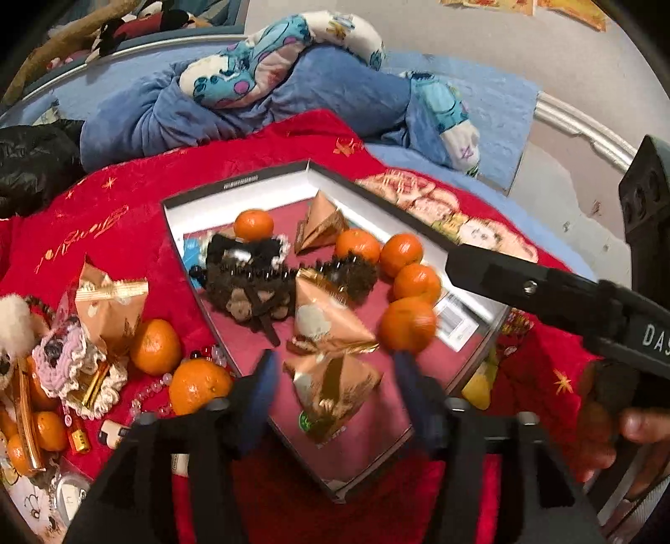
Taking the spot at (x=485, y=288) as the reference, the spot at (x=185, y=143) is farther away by thirty-six centimetres.
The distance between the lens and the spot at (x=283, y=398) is fourteen centimetres.
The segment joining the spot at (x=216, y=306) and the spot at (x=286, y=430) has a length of ten centimetres.
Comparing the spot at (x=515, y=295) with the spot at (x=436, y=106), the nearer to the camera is the spot at (x=515, y=295).
